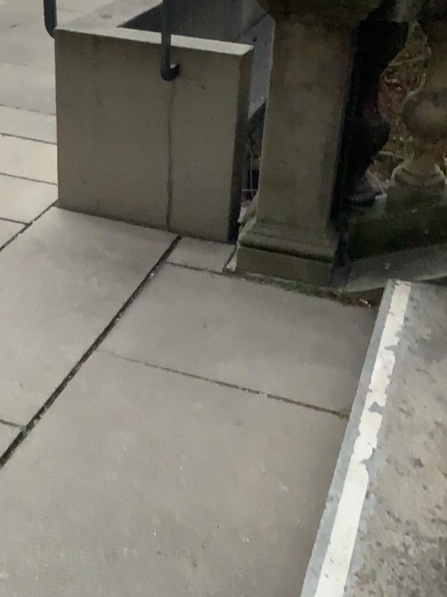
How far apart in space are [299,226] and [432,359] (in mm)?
754

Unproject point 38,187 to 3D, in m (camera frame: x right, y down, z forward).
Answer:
(-0.83, -0.50, 3.78)

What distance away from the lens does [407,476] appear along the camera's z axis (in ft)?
7.32

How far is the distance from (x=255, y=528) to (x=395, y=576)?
1.28ft

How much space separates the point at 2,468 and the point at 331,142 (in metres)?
1.55

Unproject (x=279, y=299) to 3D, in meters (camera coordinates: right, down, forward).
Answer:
(0.20, 0.00, 3.18)

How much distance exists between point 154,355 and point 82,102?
3.88 feet

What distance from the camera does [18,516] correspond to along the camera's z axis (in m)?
2.17

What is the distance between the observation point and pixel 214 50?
10.1 feet

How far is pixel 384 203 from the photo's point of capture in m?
3.27

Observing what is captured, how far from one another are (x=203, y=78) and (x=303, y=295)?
89cm

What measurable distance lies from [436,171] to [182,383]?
4.20 feet

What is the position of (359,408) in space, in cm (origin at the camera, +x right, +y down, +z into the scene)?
(38, 30, 247)

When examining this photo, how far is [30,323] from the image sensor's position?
289 centimetres

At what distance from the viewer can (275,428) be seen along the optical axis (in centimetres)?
255

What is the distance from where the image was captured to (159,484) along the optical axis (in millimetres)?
2312

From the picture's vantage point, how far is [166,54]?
315 centimetres

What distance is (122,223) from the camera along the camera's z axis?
3554 millimetres
